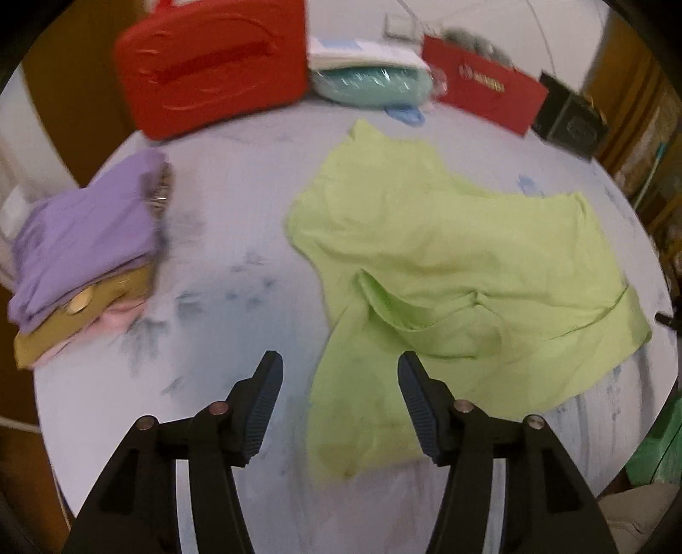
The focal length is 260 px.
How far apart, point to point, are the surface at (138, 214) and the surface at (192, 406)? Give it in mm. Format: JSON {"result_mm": 185}
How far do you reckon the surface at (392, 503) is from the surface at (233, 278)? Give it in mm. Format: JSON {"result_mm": 249}
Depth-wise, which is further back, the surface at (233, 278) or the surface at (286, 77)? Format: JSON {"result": "surface at (286, 77)"}
